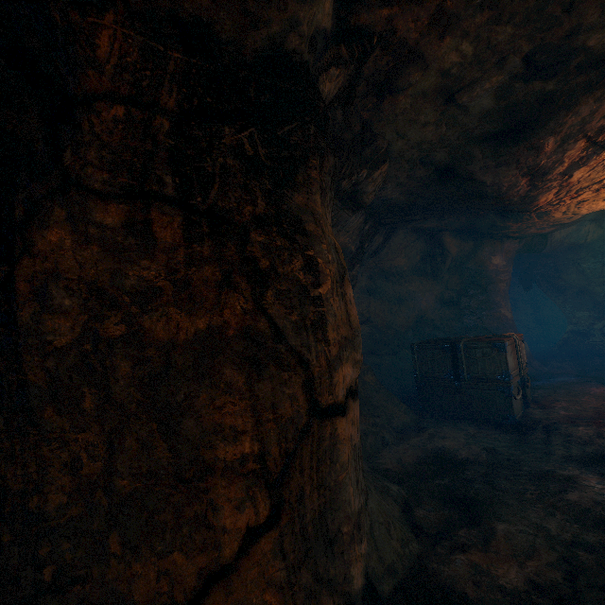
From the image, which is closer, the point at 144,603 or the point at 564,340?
the point at 144,603

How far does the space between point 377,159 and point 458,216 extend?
5.11 meters

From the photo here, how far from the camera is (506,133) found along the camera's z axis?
4.81 m

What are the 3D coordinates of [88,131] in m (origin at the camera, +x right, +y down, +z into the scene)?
(-1.44, -1.15, 2.03)

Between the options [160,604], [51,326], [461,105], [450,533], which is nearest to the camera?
[160,604]

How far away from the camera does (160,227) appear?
2.08 m

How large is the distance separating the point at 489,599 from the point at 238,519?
7.12 ft

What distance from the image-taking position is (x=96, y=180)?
2.05 metres

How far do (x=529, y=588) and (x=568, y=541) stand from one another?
0.83m

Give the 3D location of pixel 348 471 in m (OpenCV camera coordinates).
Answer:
(0.35, 1.29, 2.31)

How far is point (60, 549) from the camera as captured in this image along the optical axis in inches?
79.9

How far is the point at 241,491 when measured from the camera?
6.01ft

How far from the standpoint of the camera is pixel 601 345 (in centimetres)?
1315

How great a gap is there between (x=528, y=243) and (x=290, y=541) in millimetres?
13017

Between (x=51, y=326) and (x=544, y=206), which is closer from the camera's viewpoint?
(x=51, y=326)

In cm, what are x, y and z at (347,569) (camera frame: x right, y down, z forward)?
(31, 187, 212)

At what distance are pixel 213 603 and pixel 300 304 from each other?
1.78 m

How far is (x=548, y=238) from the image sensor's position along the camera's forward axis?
36.8 ft

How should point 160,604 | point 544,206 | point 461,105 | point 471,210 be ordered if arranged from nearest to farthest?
point 160,604, point 461,105, point 544,206, point 471,210

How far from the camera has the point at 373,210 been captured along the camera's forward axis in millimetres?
7527

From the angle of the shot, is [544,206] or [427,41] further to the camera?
[544,206]

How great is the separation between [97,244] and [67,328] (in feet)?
2.01

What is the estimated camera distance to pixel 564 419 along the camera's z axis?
239 inches
